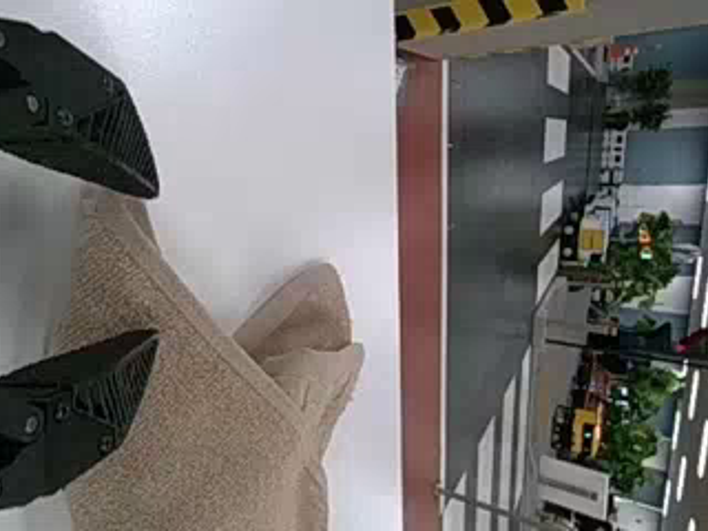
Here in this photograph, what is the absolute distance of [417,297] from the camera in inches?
107.30

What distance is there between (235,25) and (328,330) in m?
0.20

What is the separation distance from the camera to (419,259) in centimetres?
271.9

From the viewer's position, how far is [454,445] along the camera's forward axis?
370.7cm

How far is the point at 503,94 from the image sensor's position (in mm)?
4095

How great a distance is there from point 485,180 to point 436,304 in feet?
4.28

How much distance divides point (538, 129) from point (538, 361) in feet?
10.16

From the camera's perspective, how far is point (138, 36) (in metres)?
0.23

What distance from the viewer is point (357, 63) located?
387 millimetres

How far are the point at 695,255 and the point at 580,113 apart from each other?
4313 mm

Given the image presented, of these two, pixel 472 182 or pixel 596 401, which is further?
pixel 596 401

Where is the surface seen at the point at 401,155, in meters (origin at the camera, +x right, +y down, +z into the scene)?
(0.231, -0.541, 2.380)

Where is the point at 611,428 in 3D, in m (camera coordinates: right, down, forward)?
(5.144, 3.258, 9.833)

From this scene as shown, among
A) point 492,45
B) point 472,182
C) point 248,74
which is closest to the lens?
point 248,74

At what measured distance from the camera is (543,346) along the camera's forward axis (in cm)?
665.4

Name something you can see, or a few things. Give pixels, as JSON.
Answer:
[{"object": "towel", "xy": [202, 410]}]

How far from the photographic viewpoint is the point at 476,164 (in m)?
3.57

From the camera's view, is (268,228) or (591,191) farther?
(591,191)
